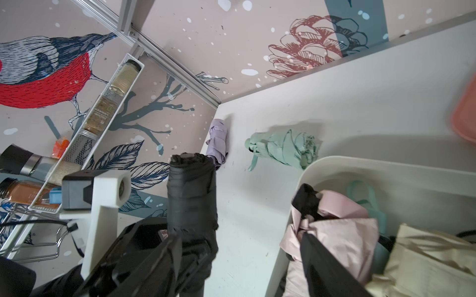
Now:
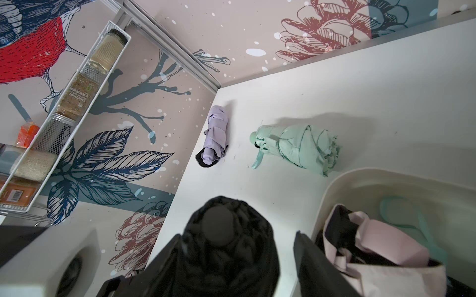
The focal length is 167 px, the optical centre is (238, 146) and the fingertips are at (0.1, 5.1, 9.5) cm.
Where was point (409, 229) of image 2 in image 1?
[364, 204]
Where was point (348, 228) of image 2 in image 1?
[315, 202]
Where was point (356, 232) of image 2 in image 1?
[318, 203]
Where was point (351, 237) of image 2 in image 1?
[316, 208]
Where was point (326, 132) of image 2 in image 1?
[303, 133]
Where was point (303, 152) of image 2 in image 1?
[285, 151]
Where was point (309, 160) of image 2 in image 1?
[290, 157]
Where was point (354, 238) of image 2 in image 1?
[317, 208]
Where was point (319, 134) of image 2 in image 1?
[297, 135]
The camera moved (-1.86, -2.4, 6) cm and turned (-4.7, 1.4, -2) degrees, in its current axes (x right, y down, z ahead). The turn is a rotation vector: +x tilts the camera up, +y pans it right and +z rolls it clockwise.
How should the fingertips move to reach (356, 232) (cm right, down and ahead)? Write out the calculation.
Same point in image 1: (318, 203)
Lens distortion: small
With the camera's turn undone = (318, 203) rotated by (4.7, -1.4, 2) degrees = (309, 190)
Parallax in x = 309 − 356 = -47 px
Pixels from centre = 309 − 238 = 71 px
Depth = (focal length × move right − pixels from centre × move ahead) / parallax = (167 × (-1.86) − 71 × 6) / (-47) = (-310.62 − 426) / (-47) = -736.62 / (-47) = 15.7 cm
Right of the camera ≈ 11.1 cm
Down from the camera ≈ 7.5 cm
Offset = (right, down, depth) − fingertips = (11.1, 7.5, 15.7) − (0.1, 5.1, 9.5) = (11.0, 2.4, 6.2) cm
Is that point where the fingertips would close? no
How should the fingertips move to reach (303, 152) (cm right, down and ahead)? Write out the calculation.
Same point in image 1: (285, 151)
Lens distortion: small
With the camera's turn undone = (285, 151) rotated by (4.7, -1.4, 2) degrees = (281, 139)
Parallax in x = 281 − 303 = -22 px
Pixels from centre = 281 − 238 = 43 px
Depth = (focal length × move right − pixels from centre × move ahead) / parallax = (167 × (-1.86) − 43 × 6) / (-22) = (-310.62 − 258) / (-22) = -568.62 / (-22) = 25.8 cm
Right of the camera = (x − centre x) × depth / focal length = (303 − 238) × 25.8 / 167 = 10.0 cm
Down from the camera = (y − centre y) × depth / focal length = (152 − 146) × 25.8 / 167 = 0.9 cm
Offset = (right, down, depth) − fingertips = (10.0, 0.9, 25.8) − (0.1, 5.1, 9.5) = (9.9, -4.2, 16.3) cm
Is that point where the fingertips would close? no
